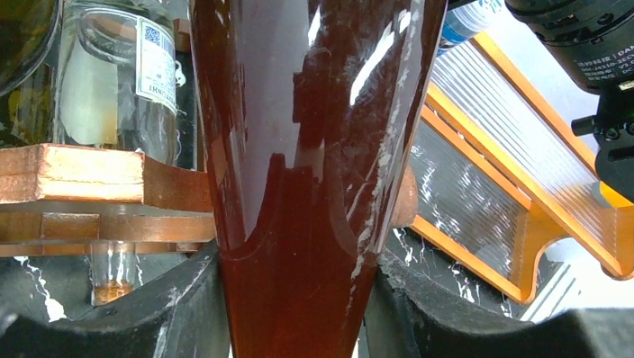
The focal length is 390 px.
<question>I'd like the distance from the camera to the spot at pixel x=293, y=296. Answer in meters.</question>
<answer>Around 0.101 meters.</answer>
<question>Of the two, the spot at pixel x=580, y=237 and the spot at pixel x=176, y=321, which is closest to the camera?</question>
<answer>The spot at pixel x=176, y=321.</answer>
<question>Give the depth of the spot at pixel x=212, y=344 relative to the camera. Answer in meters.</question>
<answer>Around 0.096 meters.</answer>
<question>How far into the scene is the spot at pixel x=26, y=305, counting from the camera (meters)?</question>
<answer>Around 0.287 meters.</answer>
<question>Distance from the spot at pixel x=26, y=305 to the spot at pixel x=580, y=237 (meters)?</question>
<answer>Around 0.594 meters.</answer>
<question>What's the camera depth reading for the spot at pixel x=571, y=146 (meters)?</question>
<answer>Around 0.540 meters.</answer>
